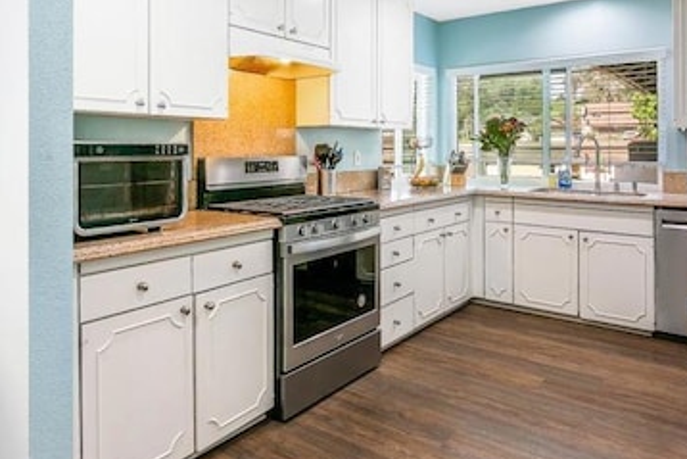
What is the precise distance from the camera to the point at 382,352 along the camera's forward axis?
3.24 meters

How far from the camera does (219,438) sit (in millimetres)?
2270

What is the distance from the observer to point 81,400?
1.79 metres

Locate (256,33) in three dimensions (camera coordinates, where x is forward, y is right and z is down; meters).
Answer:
(2.58, -0.43, -0.98)

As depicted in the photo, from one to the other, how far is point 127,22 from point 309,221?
1.13 metres

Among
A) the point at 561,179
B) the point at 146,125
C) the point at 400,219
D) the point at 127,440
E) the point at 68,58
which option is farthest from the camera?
the point at 561,179

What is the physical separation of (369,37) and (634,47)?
2.08 metres

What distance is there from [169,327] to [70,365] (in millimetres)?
393

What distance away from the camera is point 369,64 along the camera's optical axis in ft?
11.2

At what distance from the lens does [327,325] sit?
8.82 ft

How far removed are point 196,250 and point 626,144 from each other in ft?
11.1

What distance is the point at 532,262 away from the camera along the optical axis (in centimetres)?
382

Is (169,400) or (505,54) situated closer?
(169,400)

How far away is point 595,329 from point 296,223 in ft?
7.62

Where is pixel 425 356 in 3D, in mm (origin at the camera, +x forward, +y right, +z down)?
(3213, 478, 712)

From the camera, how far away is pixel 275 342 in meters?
2.45

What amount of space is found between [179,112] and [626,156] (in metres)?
3.31

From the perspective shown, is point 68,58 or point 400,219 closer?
point 68,58

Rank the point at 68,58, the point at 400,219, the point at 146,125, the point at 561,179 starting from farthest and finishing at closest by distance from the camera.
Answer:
the point at 561,179
the point at 400,219
the point at 146,125
the point at 68,58

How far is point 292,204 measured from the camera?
8.77 feet

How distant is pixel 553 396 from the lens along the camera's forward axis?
2.70 metres

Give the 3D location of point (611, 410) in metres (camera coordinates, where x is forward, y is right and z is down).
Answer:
(2.56, 1.24, 0.81)

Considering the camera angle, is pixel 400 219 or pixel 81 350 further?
pixel 400 219
